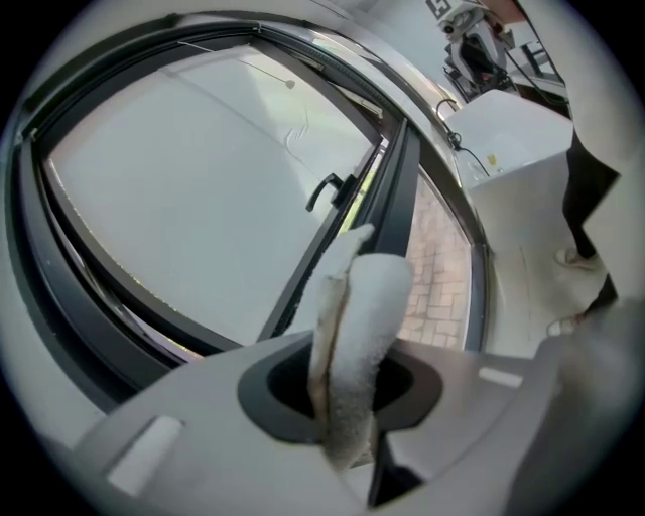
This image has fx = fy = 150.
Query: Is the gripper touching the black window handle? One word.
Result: No
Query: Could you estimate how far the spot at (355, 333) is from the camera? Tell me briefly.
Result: Depth: 2.9 inches.
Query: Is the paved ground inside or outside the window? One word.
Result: Outside
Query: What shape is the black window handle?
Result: Bent, like a hook
